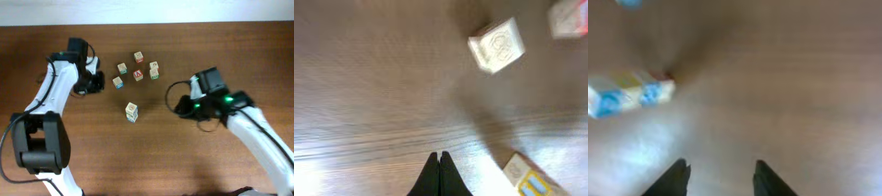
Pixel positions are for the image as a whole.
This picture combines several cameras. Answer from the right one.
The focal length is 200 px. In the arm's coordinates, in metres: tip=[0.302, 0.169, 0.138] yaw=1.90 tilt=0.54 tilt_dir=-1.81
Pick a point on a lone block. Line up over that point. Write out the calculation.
Lone block: pixel (622, 95)
Spot straight below the gripper: (777, 111)
Gap right in the image ≈ -0.136 m
Gap up in the image ≈ 0.019 m
Image right, in the arm's axes = (cos(yaw), sin(yaw)) = (cos(1.90), sin(1.90)) = (-0.323, 0.946)
Image up, in the arm's axes = (-sin(yaw), cos(yaw)) = (-0.946, -0.323)
Move = gap right · image right + gap up · image up = -0.136 · (-0.323, 0.946) + 0.019 · (-0.946, -0.323) = (0.026, -0.135) m
Target = tip + move = (0.302, 0.169) + (0.026, -0.135) = (0.328, 0.034) m
Length of the move = √(0.026² + (-0.135)²) = 0.137 m
Lined up before the move (within 0.02 m)? 0.137 ≥ 0.02, so no
